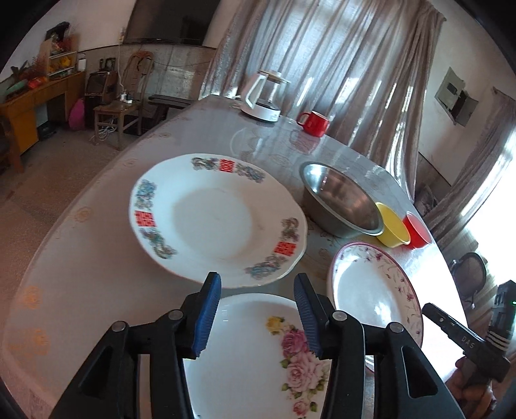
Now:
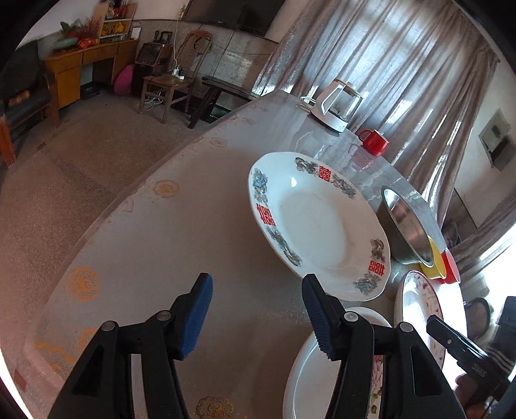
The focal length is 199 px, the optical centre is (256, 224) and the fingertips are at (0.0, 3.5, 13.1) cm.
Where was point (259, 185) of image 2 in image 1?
[144, 194]
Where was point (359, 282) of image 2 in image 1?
[254, 267]
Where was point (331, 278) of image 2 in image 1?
[220, 268]
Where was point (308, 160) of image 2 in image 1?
[208, 157]
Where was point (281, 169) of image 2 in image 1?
[174, 173]
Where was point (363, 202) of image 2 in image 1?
[274, 183]
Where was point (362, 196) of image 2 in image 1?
[272, 178]
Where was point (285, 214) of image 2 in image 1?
[179, 214]
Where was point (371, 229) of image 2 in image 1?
[283, 209]
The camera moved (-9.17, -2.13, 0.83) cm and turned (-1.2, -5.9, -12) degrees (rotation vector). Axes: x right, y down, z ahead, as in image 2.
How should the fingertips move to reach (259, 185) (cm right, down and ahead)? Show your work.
Match in image 1: (144, 194)
Lens distortion: too large to triangulate
Depth by eye ≈ 18.4 cm
Right of the camera = (x - centre x) · depth / focal length = (259 - 256) · 18.4 / 199 = 0.3 cm
Down from the camera = (y - centre y) · depth / focal length = (185 - 224) · 18.4 / 199 = -3.6 cm
From the fingertips = (right, down, depth) - fingertips = (0.3, -3.6, 18.4) - (0.0, 3.5, 13.1) = (0.3, -7.1, 5.3) cm
If I closed now, would that point be between the fingertips? no
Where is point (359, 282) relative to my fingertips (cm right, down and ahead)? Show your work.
Match in image 1: (254, 267)
Lens distortion: too large to triangulate
Depth by eye ≈ 16.8 cm
Right of the camera ≈ 10.0 cm
Down from the camera ≈ 5.6 cm
From the fingertips = (right, down, depth) - fingertips = (10.0, 5.6, 16.8) - (0.0, 3.5, 13.1) = (10.0, 2.1, 3.7) cm
If I closed now, would that point be between the fingertips? no
